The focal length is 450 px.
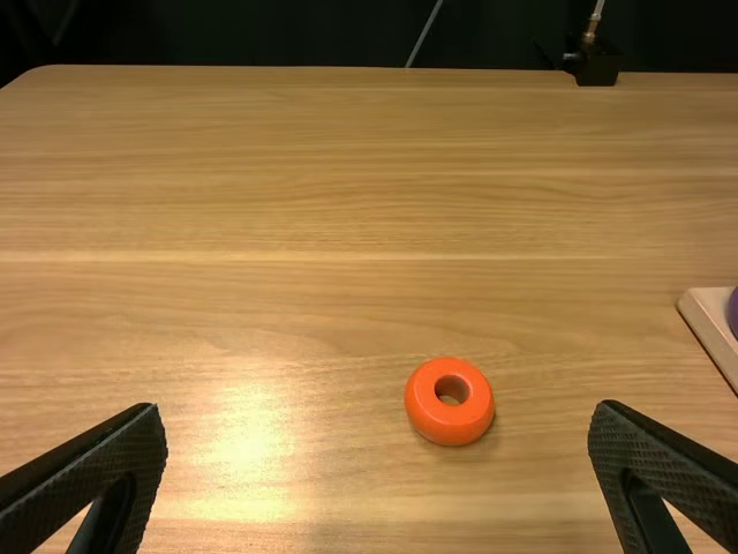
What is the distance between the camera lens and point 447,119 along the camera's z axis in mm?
462

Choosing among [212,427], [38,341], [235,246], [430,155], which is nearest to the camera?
[212,427]

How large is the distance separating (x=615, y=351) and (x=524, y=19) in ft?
1.556

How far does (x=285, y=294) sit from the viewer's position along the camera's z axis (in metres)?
0.284

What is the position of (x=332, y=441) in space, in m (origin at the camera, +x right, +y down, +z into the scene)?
(-0.019, 0.080, 0.215)

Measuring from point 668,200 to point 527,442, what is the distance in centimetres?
26.5

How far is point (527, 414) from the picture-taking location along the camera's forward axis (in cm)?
22.7

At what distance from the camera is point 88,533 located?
64 millimetres

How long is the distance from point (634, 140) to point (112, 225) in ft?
1.547

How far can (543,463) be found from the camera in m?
0.209

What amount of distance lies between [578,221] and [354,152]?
19.9 cm

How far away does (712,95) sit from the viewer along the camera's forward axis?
52.1cm

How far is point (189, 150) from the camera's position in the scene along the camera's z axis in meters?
0.409

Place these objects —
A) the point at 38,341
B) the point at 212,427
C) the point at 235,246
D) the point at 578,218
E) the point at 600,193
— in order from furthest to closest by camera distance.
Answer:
the point at 600,193 > the point at 578,218 > the point at 235,246 > the point at 38,341 > the point at 212,427

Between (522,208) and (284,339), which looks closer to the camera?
(284,339)

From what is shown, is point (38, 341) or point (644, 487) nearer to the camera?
point (644, 487)

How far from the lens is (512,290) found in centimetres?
29.0

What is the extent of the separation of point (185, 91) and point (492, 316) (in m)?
0.431

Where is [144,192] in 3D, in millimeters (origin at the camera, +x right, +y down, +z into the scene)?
(-184, -66, 361)

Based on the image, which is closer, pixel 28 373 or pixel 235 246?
pixel 28 373

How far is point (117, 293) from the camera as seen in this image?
0.281m

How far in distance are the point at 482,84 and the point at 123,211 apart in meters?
0.409

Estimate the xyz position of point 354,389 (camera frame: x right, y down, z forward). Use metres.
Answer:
(-0.010, 0.060, 0.236)
